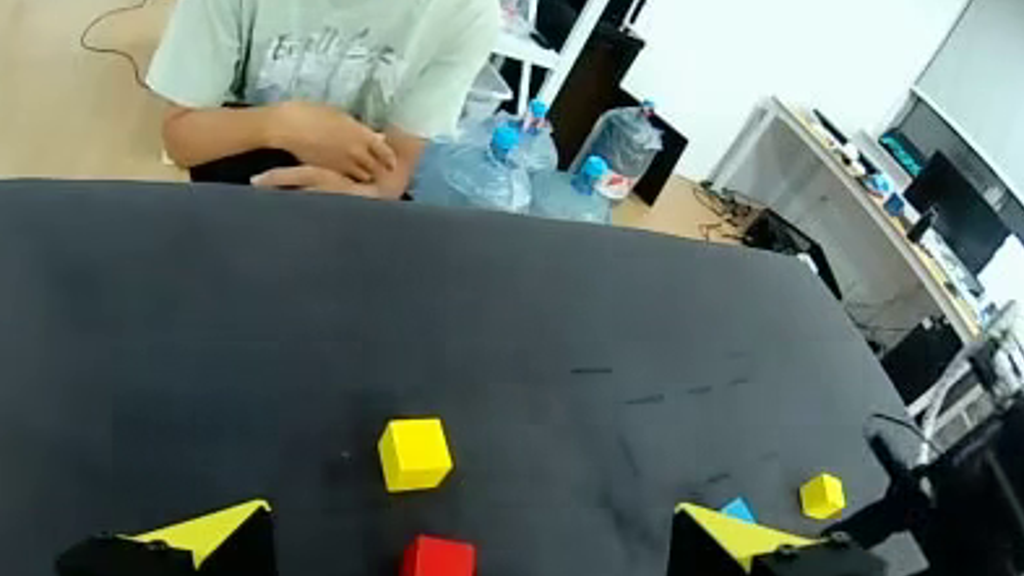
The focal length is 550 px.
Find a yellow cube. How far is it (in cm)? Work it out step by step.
Location: (412, 449)
Opposite edges: (382, 457), (449, 451)
Span in pixels = sqrt((449 - 382)**2 + (457 - 451)**2) = 67 px
Actual span ~ 3.7 cm
Depth = focal length * actual span / span in pixels = 550 * 3.7 / 67 = 30.4 cm
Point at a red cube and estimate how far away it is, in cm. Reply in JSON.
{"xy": [436, 574], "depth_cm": 24.4}
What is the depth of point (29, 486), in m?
0.20
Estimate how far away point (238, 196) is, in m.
0.40
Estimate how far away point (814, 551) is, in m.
0.07
